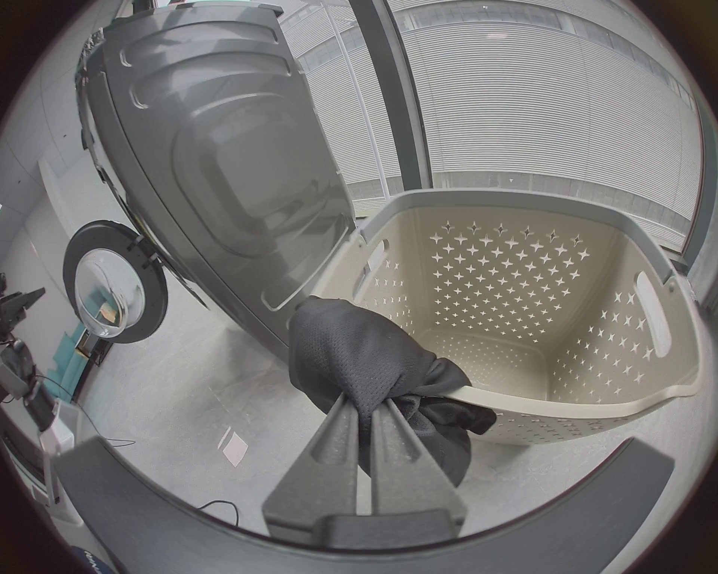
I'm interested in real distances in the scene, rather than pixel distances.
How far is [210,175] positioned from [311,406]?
20.08 inches

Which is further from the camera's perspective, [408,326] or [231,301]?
[408,326]

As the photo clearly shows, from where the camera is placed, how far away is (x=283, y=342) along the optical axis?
35.6 centimetres

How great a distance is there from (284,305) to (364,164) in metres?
0.687

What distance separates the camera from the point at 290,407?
0.436 m

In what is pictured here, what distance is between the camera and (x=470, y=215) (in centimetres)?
24.9

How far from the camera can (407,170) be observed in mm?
587

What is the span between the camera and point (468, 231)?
0.267 metres

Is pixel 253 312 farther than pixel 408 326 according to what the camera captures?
No

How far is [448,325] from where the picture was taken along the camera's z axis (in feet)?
1.467

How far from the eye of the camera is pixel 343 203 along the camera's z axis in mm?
456

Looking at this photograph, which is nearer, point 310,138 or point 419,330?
point 310,138

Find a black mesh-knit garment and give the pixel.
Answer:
(352, 352)

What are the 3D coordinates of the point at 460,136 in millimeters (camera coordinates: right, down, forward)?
(351, -519, 521)

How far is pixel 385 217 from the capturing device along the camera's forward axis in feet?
0.859

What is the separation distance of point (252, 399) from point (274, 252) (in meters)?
0.457

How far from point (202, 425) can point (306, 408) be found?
0.409 m

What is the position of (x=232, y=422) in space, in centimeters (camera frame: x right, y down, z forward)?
(-37.2, 39.9, 43.2)
